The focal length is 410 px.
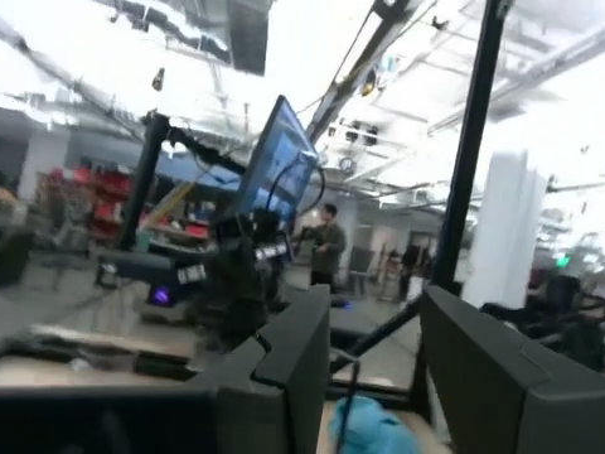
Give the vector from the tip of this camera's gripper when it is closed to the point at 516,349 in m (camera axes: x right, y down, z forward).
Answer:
(0.016, 0.001, -0.042)

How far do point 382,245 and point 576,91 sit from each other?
2.512 meters

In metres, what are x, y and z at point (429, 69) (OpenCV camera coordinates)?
(1.068, -1.321, 3.352)

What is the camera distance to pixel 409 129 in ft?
15.578

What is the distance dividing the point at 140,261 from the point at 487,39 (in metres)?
0.924

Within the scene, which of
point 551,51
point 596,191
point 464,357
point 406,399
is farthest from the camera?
point 596,191

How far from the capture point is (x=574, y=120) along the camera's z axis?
3499 mm

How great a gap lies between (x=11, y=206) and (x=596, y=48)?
494.5 cm

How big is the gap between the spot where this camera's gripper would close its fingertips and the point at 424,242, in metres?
4.920

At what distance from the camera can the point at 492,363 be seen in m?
0.064

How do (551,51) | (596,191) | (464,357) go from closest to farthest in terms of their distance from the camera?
(464,357), (551,51), (596,191)

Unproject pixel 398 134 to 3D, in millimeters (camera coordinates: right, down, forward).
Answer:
(1146, -1095, 4754)

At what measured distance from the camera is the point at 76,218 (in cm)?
425.8

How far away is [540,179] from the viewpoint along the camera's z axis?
3.439 m

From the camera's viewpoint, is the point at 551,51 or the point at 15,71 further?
the point at 15,71

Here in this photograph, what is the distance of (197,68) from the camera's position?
14.179ft

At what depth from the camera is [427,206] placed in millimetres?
4758

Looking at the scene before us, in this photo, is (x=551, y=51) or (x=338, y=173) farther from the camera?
(x=338, y=173)

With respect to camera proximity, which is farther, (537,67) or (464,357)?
(537,67)

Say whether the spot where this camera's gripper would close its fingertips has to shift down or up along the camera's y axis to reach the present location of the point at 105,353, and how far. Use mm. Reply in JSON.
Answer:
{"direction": "down", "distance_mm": 187}

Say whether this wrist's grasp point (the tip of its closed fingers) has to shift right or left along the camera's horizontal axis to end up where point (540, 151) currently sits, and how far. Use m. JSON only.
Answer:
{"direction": "right", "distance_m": 2.076}

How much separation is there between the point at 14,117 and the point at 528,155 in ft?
15.563

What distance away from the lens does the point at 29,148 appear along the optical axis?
4.124 meters

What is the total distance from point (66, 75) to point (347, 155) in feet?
9.842

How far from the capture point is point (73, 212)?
4253 millimetres

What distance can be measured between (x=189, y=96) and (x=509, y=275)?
3602 mm

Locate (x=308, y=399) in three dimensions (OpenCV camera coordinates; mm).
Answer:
(1, 31, 73)
